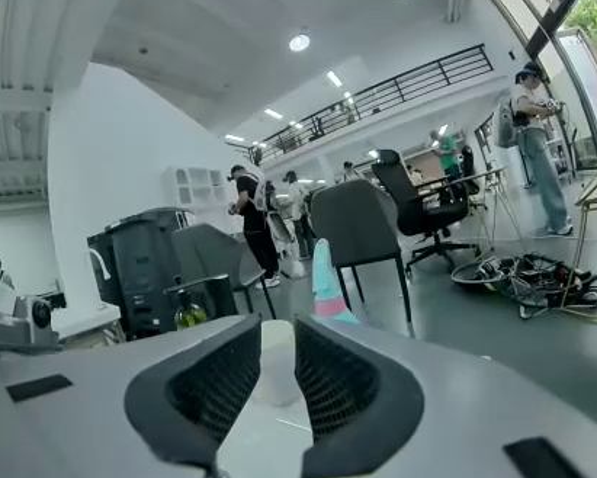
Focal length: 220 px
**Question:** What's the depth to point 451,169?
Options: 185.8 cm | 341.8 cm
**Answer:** 341.8 cm

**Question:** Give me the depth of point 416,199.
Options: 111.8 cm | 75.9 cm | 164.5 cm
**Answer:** 164.5 cm

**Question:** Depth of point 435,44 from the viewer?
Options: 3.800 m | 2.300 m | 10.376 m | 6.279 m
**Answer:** 3.800 m

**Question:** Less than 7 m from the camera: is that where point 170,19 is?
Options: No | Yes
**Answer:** Yes

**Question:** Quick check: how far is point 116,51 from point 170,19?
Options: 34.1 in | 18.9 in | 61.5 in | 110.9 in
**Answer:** 61.5 in

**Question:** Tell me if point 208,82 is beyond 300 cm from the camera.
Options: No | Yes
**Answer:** Yes

